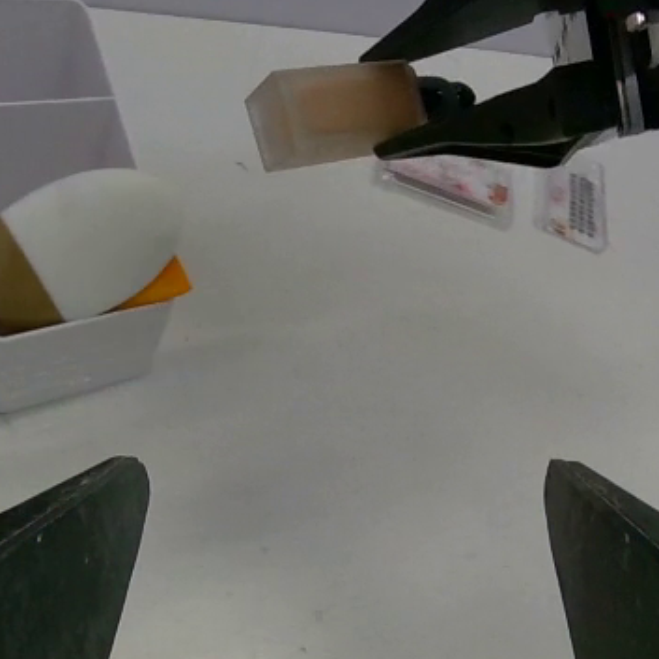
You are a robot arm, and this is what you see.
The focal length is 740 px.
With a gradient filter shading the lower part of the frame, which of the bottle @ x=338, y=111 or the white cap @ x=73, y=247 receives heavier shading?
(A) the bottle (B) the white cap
(B) the white cap
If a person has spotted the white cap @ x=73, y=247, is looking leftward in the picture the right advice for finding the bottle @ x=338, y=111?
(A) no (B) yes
(A) no
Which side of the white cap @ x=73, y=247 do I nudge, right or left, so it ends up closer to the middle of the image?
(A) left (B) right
(A) left
